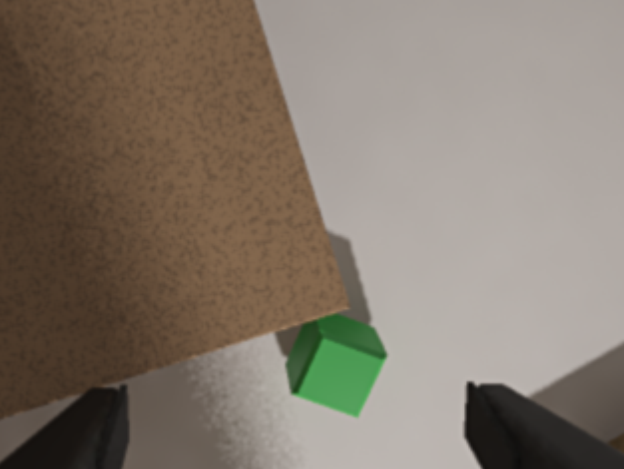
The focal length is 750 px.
(1) how far away is the point at x=244, y=418 from the camera in this shot
Give it in m. Roughly is fine.
Solution: about 0.23 m
(2) How far from the camera would you say the cube at x=335, y=362 is? Give it in m. Roughly is fine.
Solution: about 0.21 m
(3) The point at x=126, y=298 — depth? Give it in m. Roughly is fine.
Solution: about 0.16 m
(4) what is distance of the point at x=244, y=134 to the camera
Give it in m. Roughly is fine.
Solution: about 0.15 m
(5) Please verify whether the lens is less than 0.34 m from the point at x=104, y=208.
Solution: yes
